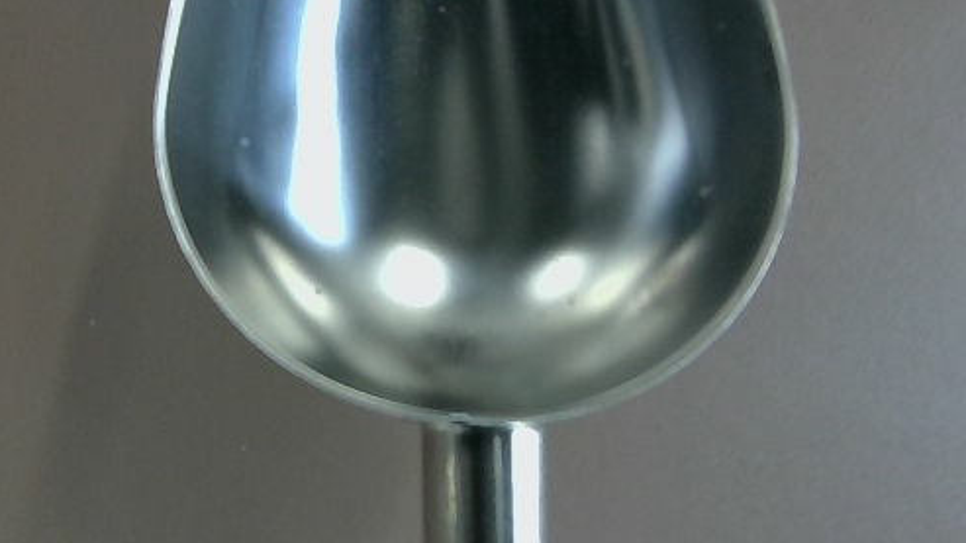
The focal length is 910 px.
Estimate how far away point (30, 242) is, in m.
0.249
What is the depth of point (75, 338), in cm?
24.9
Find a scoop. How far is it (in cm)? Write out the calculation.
Pixel: (477, 136)
Endpoints: (200, 278), (759, 278)
Apparent size = 759 - 200 = 559 px
Real size ≈ 8.4 cm
Distance = focal length × real size / apparent size = 910 × 8.4 / 559 = 13.7 cm
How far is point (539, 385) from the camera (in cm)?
13.0
